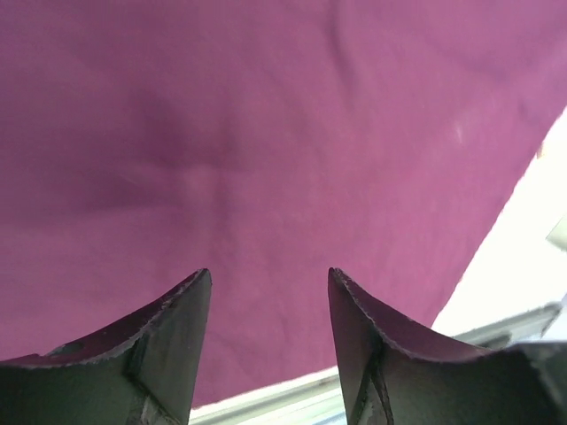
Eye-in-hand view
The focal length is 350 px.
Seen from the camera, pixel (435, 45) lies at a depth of 20.5 cm.
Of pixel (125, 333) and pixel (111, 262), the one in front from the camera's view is pixel (125, 333).
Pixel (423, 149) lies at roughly 24.8 cm from the camera.
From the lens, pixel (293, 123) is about 18.8 cm away.
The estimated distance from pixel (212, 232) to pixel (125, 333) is 12.0 cm.
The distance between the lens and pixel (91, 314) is 19.0 cm.
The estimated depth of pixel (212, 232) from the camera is 20.0 cm.
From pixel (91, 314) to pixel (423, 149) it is 23.8 cm.
